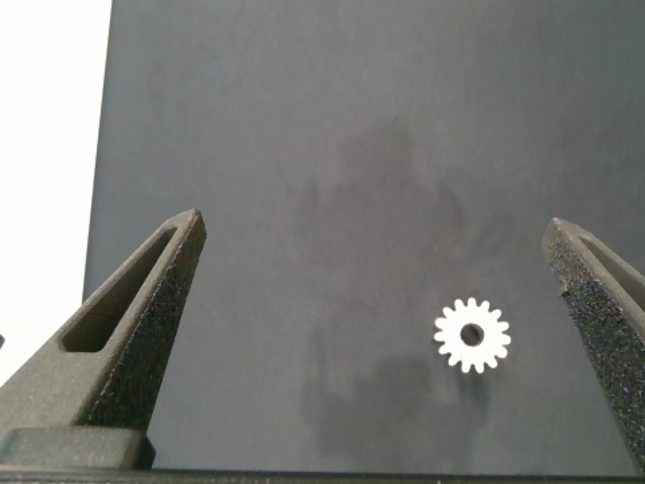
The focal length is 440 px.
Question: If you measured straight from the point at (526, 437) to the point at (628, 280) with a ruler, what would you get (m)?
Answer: It's about 0.253 meters.

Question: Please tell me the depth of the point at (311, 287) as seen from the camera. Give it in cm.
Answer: 35.4 centimeters or so.

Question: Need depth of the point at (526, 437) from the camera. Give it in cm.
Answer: Its depth is about 30.3 centimeters.

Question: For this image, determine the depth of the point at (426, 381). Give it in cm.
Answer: About 32.3 centimeters.

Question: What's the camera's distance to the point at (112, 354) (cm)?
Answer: I'd estimate 7.7 centimeters.

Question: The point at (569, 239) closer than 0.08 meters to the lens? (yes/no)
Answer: No.

